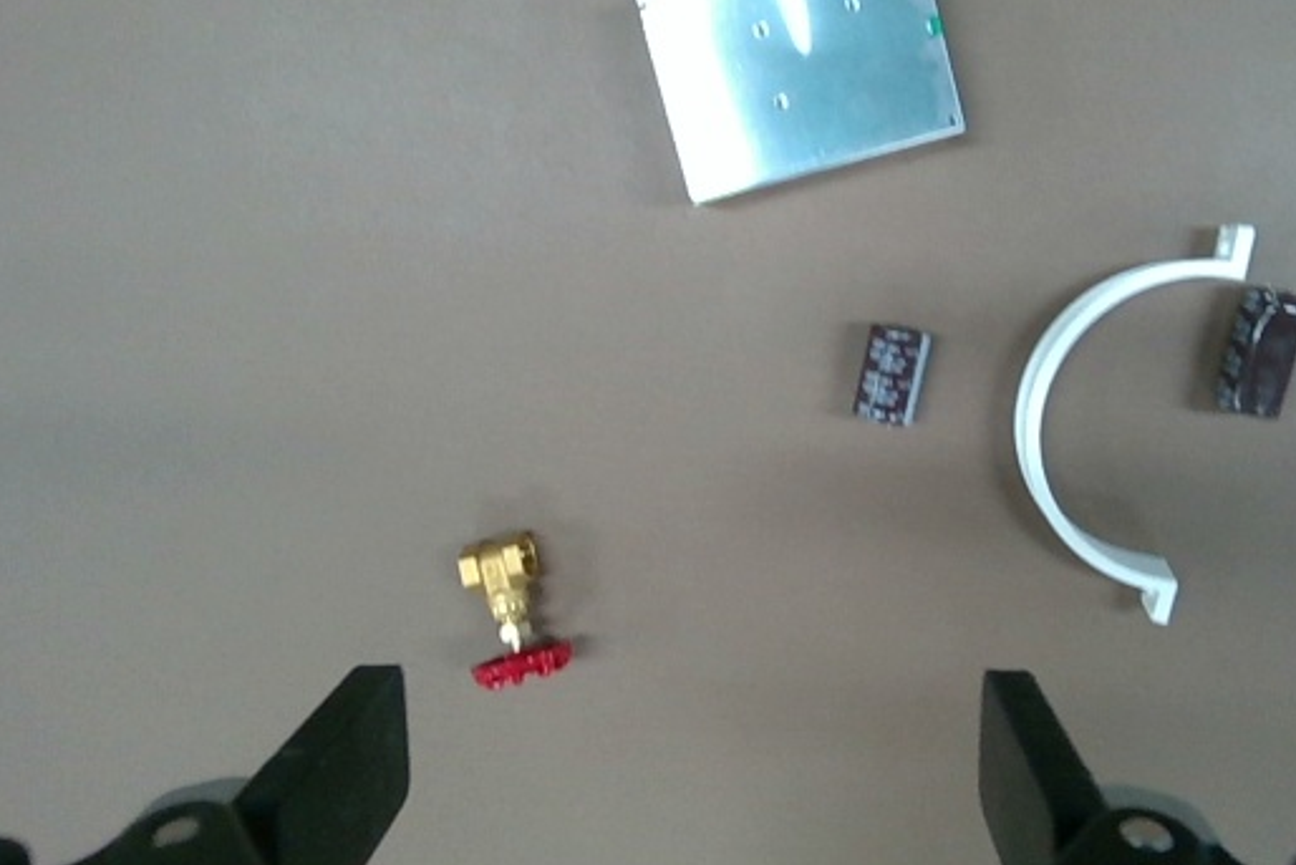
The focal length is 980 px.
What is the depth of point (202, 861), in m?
0.100
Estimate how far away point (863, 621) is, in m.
0.521
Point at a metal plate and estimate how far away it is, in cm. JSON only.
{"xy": [803, 61], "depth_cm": 44.3}
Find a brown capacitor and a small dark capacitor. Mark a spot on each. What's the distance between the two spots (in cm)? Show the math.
Brown capacitor: pixel (1259, 356), depth ≈ 46.3 cm
Small dark capacitor: pixel (893, 374), depth ≈ 47.2 cm
Gap in the image plane ≈ 17.3 cm
Depth gap = 47.2 - 46.3 = 0.9 cm
Total distance = √(gap in the image plane² + depth gap²) = √(17.3² + 0.9²) = 17.3 cm
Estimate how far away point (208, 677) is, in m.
0.543
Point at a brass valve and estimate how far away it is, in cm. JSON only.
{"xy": [508, 598], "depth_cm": 50.4}
